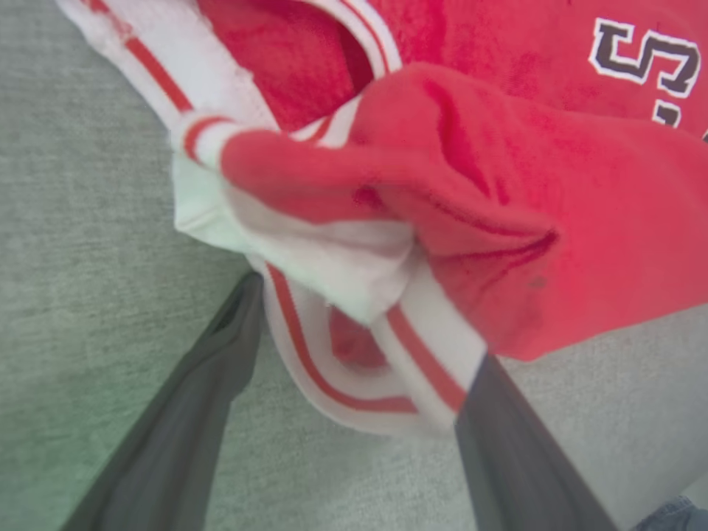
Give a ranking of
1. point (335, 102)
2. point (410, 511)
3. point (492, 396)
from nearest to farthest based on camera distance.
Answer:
1. point (492, 396)
2. point (335, 102)
3. point (410, 511)

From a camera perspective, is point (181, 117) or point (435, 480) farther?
point (435, 480)

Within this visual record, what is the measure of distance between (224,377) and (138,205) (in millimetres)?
46

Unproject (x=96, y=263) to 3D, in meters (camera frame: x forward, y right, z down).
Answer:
(0.083, -0.059, 0.000)

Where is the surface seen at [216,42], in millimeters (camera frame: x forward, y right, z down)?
(84, -33, -54)

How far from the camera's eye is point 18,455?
0.264 feet

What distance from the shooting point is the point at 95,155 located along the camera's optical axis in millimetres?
81

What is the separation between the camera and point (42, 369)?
8.1 cm

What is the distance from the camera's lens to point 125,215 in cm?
8.4

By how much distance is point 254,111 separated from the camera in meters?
0.09

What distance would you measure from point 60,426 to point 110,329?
0.99 inches

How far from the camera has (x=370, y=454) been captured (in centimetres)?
11.6

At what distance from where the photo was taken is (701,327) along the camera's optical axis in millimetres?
179

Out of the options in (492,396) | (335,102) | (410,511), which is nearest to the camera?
(492,396)

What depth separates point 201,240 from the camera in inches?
3.46

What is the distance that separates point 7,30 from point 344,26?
0.247ft

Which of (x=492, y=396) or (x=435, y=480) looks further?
(x=435, y=480)

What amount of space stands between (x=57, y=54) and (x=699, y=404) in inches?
12.14

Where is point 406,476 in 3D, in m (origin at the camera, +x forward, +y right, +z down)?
(0.122, 0.018, 0.071)

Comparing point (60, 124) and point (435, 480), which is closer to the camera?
point (60, 124)

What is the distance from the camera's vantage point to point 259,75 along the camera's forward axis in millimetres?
88
